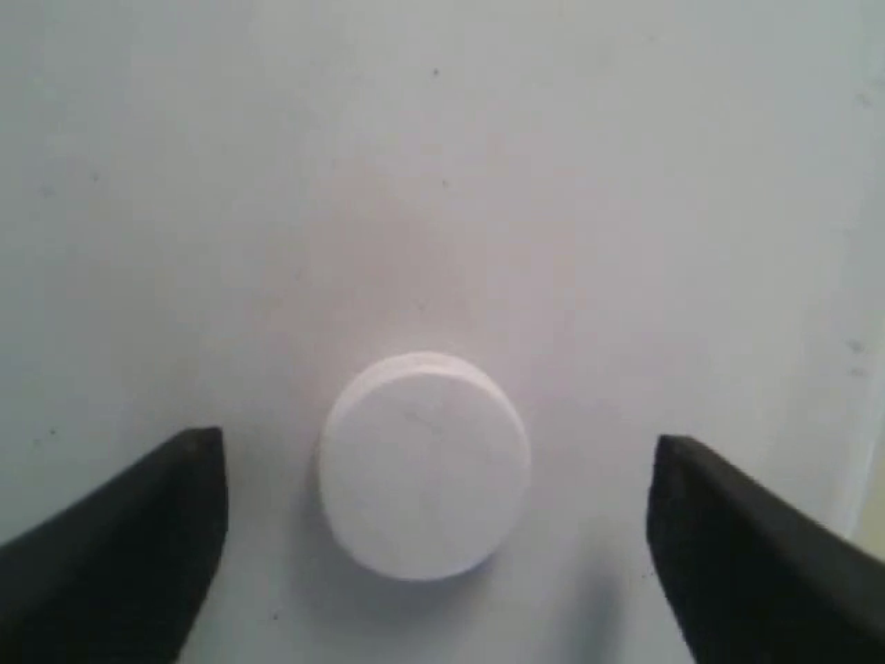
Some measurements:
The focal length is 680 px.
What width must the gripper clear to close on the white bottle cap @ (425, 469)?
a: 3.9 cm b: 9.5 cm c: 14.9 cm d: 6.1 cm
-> a
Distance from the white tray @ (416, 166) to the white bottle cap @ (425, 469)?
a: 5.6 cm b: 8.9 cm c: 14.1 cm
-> a
